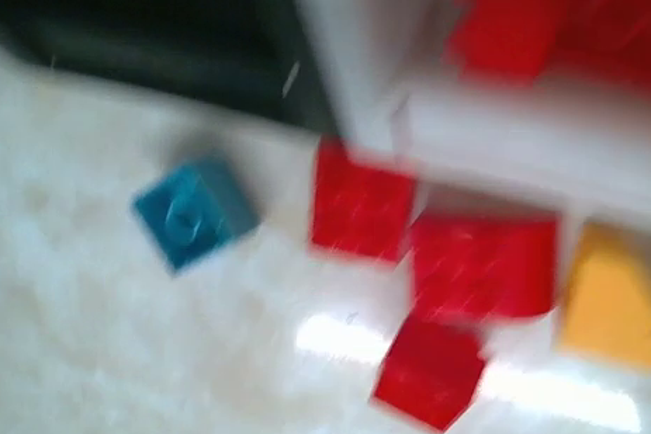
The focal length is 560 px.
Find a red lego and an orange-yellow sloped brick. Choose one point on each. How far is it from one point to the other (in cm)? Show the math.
Red lego: pixel (433, 364), depth ≈ 17.9 cm
Orange-yellow sloped brick: pixel (617, 319), depth ≈ 15.6 cm
Gap in the image plane ≈ 5.3 cm
Depth gap = 17.9 - 15.6 = 2.3 cm
Straight-line distance = √(gap in the image plane² + depth gap²) = √(5.3² + 2.3²) = 5.8 cm
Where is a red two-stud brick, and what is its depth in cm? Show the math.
Pixel: (480, 270)
Opposite edges: (414, 268), (557, 268)
Span in pixels = 557 - 414 = 143 px
True span ≈ 4.6 cm
Distance from the camera = focal length × true span / span in pixels = 560 × 4.6 / 143 = 18.0 cm
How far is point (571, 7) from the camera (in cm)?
14.0
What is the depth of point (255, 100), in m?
0.156
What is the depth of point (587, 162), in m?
0.135
